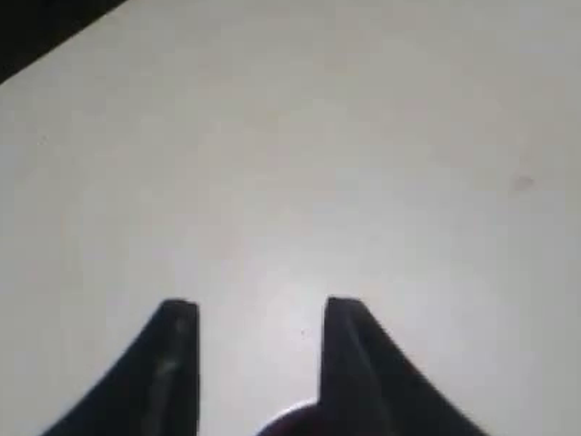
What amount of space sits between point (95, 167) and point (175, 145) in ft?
0.215

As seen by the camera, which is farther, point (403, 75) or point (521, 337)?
point (403, 75)

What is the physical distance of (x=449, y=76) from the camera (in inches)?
15.36

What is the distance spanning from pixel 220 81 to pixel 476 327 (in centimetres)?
26.7

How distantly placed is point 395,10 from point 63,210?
0.835 feet

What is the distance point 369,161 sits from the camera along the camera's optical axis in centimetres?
37.7

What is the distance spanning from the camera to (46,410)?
36.6 centimetres

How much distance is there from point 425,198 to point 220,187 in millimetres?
128

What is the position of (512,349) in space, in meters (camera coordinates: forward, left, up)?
(0.285, -0.086, -0.050)

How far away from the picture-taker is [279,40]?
48.6 cm

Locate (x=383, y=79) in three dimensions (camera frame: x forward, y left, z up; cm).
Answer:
(41.2, -5.5, 8.1)

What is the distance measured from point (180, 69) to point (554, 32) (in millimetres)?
264

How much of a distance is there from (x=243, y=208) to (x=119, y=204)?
96 mm

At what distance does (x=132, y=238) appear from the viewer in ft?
1.378

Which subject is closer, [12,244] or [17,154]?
[12,244]

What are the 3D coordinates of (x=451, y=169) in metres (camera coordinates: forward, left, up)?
(0.350, -0.079, 0.024)

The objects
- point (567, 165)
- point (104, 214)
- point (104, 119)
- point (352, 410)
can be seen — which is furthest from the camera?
point (104, 119)

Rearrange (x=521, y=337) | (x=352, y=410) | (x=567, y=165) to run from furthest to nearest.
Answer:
(x=567, y=165)
(x=521, y=337)
(x=352, y=410)

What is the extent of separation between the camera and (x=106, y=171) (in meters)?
0.477

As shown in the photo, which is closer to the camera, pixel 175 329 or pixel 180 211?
pixel 175 329

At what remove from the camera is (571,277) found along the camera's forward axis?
29.2 centimetres

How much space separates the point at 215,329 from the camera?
35.2 cm

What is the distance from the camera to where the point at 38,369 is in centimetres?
38.8
